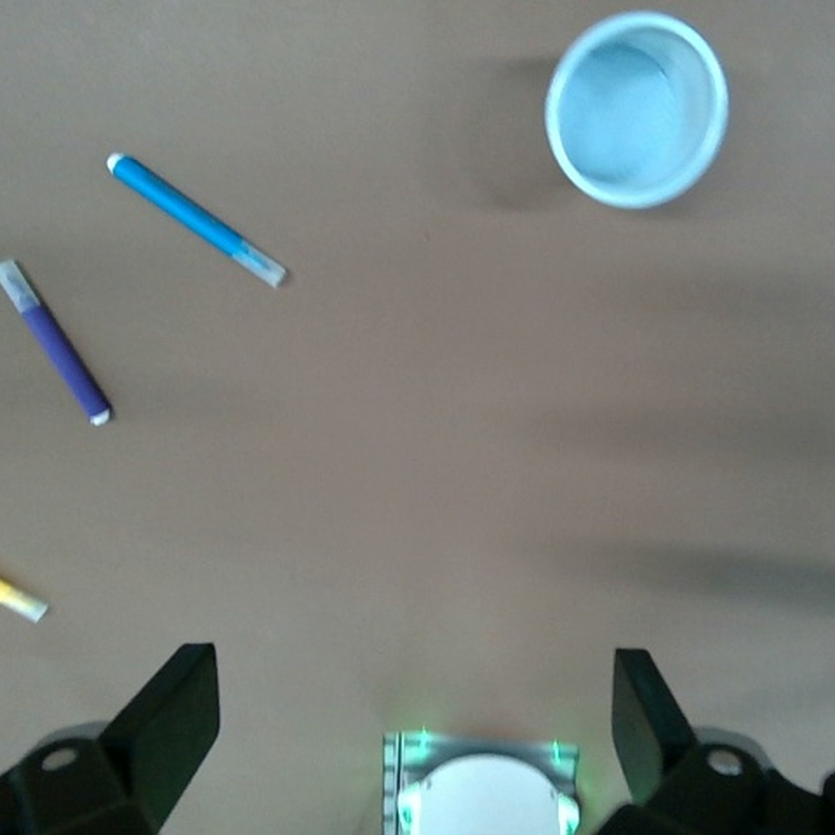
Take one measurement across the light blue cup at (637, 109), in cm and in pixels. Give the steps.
Physical span ≈ 9.3 cm
Opposite edges: (572, 44), (701, 173)
Span in pixels = sqrt((701 - 572)^2 + (173 - 44)^2) = 182 px
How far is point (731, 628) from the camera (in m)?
0.60
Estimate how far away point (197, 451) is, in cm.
53.9
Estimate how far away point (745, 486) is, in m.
0.54
